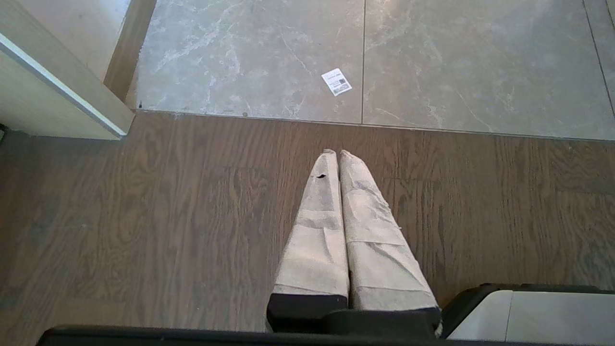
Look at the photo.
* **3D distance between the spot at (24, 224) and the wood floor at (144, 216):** 27.1 cm
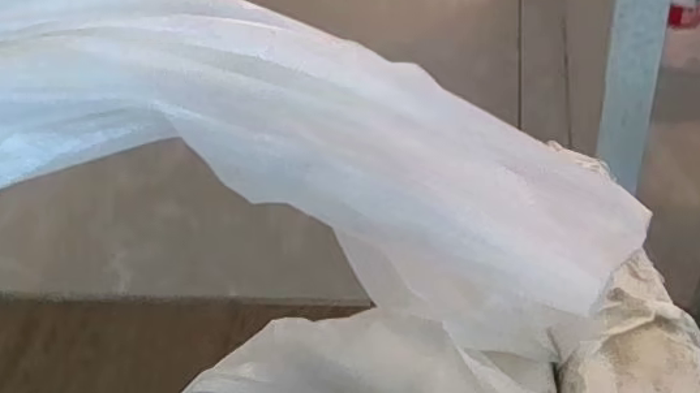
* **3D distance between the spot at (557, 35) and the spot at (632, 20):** 55.5 cm
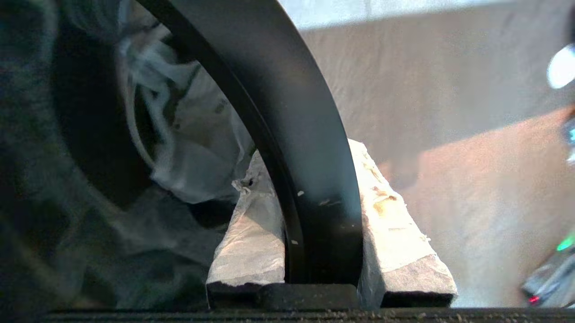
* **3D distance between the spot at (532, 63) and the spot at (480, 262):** 70.6 cm
